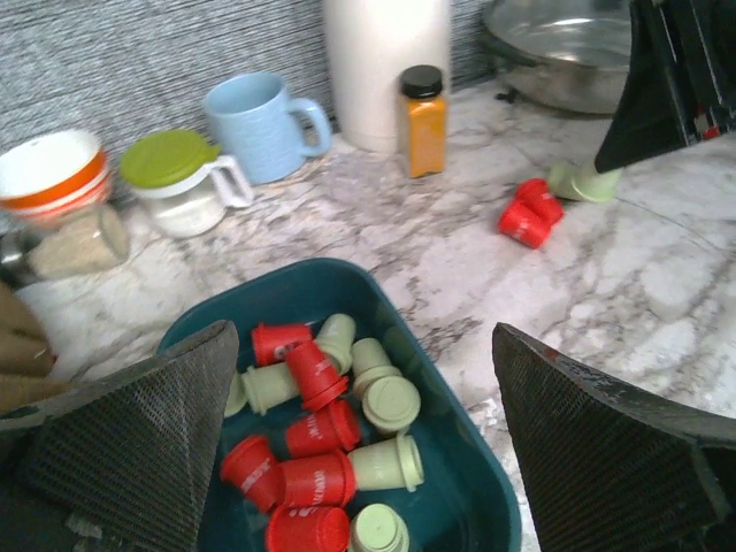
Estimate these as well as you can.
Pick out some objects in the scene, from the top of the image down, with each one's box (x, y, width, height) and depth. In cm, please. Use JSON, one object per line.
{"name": "white cylindrical container", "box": [323, 0, 129, 153], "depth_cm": 42.9}
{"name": "metal pot", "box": [483, 0, 148, 115], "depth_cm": 60.4}
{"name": "orange spice bottle", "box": [399, 66, 48, 112], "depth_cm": 43.0}
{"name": "light blue mug", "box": [204, 72, 128, 113], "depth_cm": 44.2}
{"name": "glass jar with green lid", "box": [121, 129, 132, 109], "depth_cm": 41.2}
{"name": "orange and white bowl", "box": [0, 130, 112, 95], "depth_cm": 43.3}
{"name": "red cup", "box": [497, 200, 54, 48], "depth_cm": 40.2}
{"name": "teal plastic bin", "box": [159, 259, 362, 293], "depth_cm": 28.1}
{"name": "light green cup", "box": [314, 314, 42, 61], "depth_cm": 33.6}
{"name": "red cup", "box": [251, 324, 61, 43], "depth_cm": 33.9}
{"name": "red cup", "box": [285, 340, 63, 72], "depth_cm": 30.1}
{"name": "light green cup", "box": [241, 362, 59, 53], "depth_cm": 31.6}
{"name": "light green cup", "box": [362, 376, 59, 60], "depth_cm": 28.8}
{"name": "red cup", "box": [285, 400, 75, 59], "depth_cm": 28.8}
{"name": "light green cup", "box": [348, 432, 76, 60], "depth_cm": 27.3}
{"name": "red cup", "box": [220, 435, 63, 78], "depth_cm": 28.4}
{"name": "red cup", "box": [278, 451, 78, 56], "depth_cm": 26.8}
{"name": "red cup", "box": [266, 507, 85, 45], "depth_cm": 24.4}

